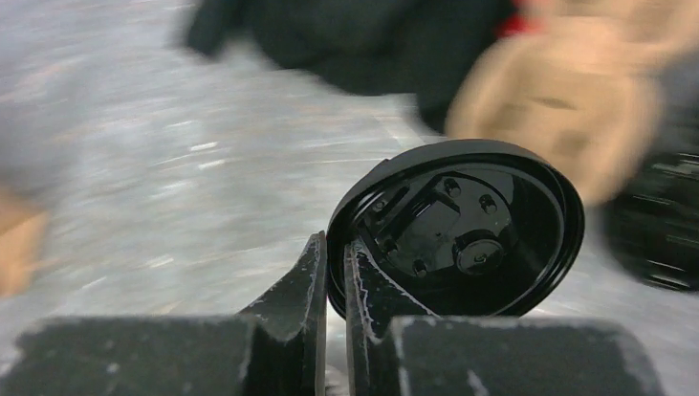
> how far the surface at (678, 295) from the surface at (692, 206)
Give it in m. Round it. Tell me briefly.
Approximately 0.10 m.
> If I'm looking through this camera, how far away is the surface at (201, 150), in m? Round it. Tell me briefly.
0.47 m or so.
> Which of the two, the surface at (92, 68) or the surface at (492, 11), is further from the camera? Tell me briefly.
It would be the surface at (92, 68).
> Work out how far the surface at (139, 222) is from the camera's viewpoint. Give it in m. Round it. Tell me briefly.
I'd say 0.49 m.
> In the actual world, the surface at (92, 68) is how far from the surface at (139, 222), in m? Round it. Tell me briefly.
Roughly 0.22 m.
> Checking: how far is the surface at (678, 295) from my camera right now, in m? Round it. Tell me briefly.
It's 0.31 m away.
> What is the depth value of the surface at (479, 118), in m? Round it. Tell me briefly.
Close to 0.30 m.
